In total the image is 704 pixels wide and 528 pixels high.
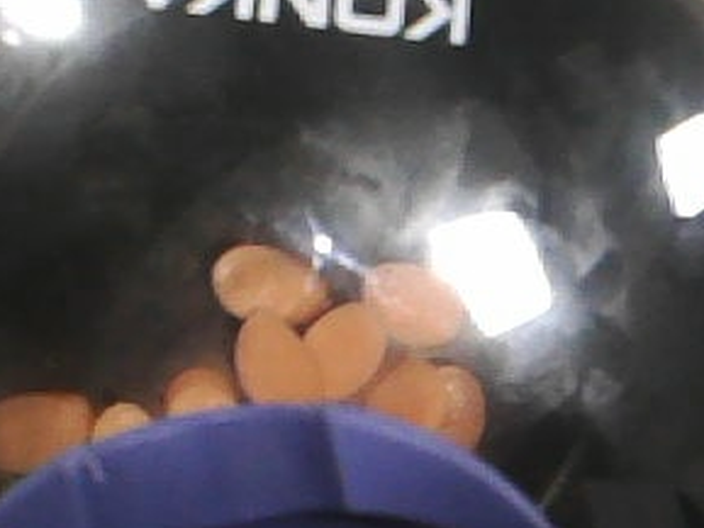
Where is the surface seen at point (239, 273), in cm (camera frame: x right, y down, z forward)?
(-2.3, 0.2, 24.0)

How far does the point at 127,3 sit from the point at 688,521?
15.2 cm

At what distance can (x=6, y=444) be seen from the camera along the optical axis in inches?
9.47

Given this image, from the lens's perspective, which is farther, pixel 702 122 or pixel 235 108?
pixel 235 108

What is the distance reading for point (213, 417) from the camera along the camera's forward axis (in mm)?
87

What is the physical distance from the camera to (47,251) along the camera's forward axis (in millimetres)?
234

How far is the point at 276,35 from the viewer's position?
0.716ft

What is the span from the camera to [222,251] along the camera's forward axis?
0.239m

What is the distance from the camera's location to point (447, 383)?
0.759 feet

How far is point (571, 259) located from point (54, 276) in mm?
100

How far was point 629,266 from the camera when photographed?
0.701 feet

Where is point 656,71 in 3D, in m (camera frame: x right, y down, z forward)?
(0.050, -0.031, 0.201)

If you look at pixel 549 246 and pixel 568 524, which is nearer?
pixel 568 524

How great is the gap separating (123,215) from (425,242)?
2.36 inches

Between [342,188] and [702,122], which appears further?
[342,188]

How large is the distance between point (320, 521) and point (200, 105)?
151 millimetres

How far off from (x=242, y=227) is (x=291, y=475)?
155 mm

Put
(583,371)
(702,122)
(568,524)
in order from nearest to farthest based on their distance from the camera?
(568,524)
(702,122)
(583,371)

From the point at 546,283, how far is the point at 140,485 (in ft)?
0.482

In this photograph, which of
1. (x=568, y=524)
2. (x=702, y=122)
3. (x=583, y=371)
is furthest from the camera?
(x=583, y=371)

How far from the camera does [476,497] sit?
8.8 centimetres

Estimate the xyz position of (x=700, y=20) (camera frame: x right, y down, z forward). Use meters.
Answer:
(0.054, -0.038, 0.192)

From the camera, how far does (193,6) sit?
0.712 feet
